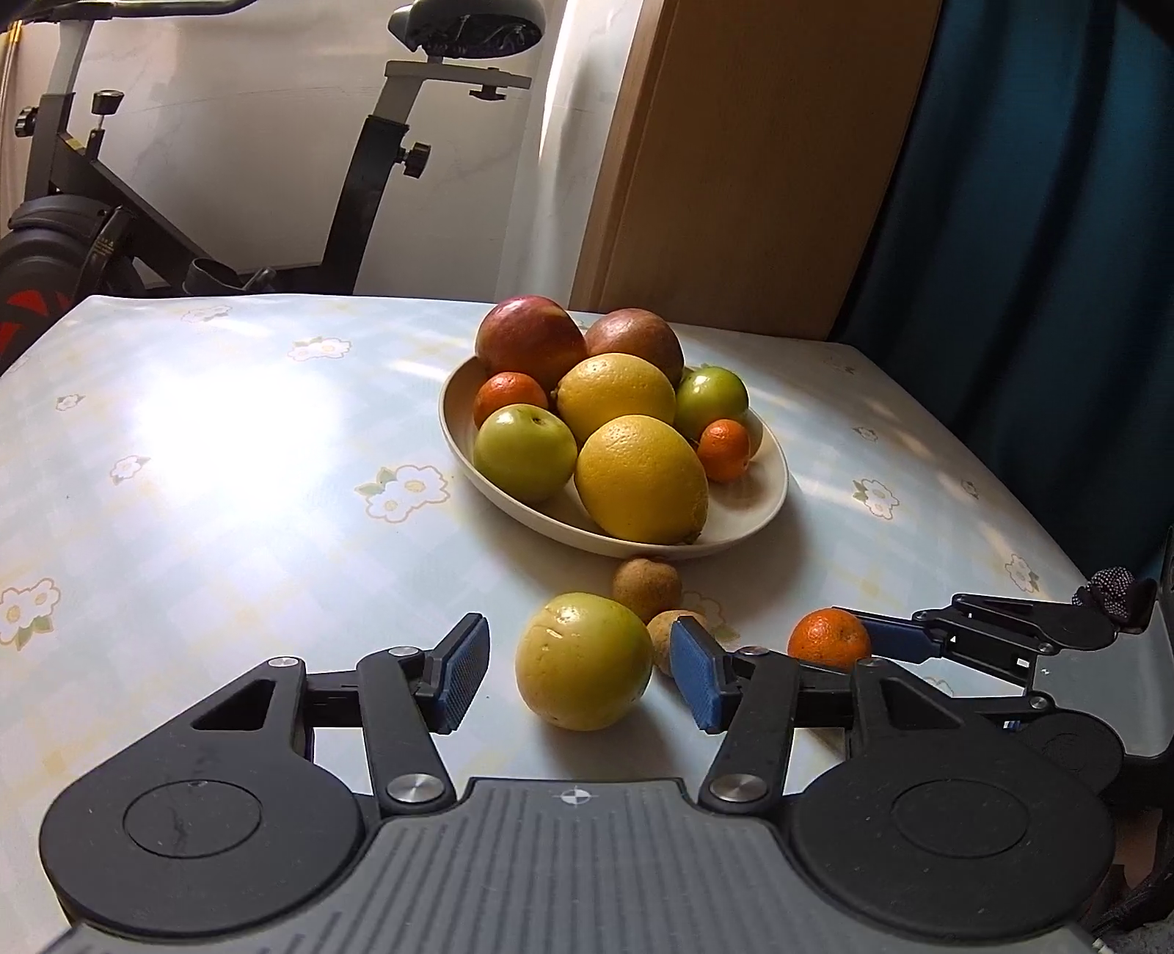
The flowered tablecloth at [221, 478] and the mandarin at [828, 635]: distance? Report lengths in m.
0.296m
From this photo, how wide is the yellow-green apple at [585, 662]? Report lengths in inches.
1.7in
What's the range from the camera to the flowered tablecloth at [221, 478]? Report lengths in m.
0.238m
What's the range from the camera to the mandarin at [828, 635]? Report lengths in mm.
211mm
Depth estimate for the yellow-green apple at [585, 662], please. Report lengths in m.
0.164m
